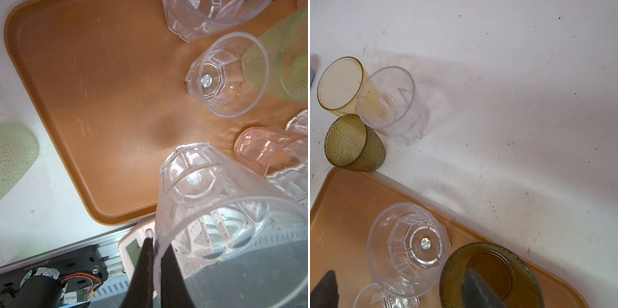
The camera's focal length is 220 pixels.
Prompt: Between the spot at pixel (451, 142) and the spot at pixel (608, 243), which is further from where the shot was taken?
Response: spot at pixel (451, 142)

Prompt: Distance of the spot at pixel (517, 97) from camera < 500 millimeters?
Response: Yep

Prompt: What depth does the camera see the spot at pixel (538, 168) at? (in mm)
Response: 307

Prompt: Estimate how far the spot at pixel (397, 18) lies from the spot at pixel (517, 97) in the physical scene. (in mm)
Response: 279

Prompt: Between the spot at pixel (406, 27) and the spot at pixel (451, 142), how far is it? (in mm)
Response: 240

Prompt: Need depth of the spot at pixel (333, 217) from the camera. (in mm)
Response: 314

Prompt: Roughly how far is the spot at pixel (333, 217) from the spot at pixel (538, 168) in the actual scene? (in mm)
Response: 311

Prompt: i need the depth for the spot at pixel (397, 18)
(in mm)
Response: 414

